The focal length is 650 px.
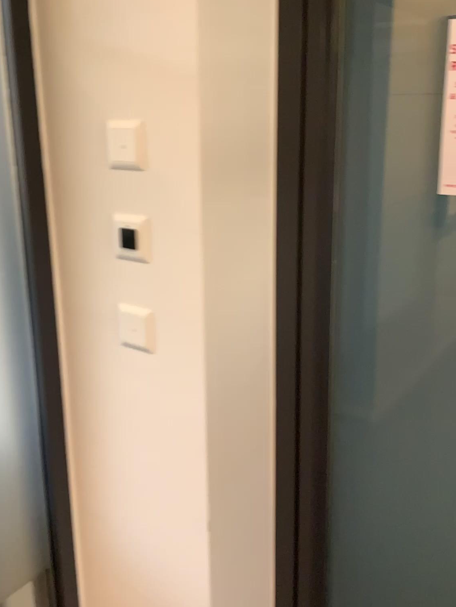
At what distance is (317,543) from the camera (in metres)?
1.53

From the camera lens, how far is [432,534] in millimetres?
2505

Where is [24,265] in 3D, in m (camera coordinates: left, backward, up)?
(0.44, -1.37, 0.08)

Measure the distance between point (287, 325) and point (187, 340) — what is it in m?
0.26

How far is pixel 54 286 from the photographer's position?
4.65 ft

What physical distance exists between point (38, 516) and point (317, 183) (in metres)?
1.00

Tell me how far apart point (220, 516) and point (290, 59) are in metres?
0.92

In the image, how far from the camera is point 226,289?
1.24 metres

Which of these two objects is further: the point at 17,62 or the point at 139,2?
the point at 17,62

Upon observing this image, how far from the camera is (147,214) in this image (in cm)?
119

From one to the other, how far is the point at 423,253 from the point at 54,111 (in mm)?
2651

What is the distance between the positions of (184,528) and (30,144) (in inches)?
33.7

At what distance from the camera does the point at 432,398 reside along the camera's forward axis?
3.60m

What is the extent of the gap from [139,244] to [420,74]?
226 cm

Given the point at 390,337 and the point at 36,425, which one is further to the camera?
the point at 390,337

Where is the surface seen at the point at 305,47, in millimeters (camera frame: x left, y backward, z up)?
(-148, -1216, 489)

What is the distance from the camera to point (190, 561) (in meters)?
1.40

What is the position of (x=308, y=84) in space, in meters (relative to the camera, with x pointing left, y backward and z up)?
(-0.16, -1.23, 0.42)

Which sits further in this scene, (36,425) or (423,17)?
(423,17)

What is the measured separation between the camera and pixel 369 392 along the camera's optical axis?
3.36 m

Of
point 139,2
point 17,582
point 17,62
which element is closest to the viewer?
point 139,2

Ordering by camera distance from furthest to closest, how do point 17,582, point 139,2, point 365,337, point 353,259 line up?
point 365,337
point 353,259
point 17,582
point 139,2

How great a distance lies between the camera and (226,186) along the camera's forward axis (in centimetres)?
119
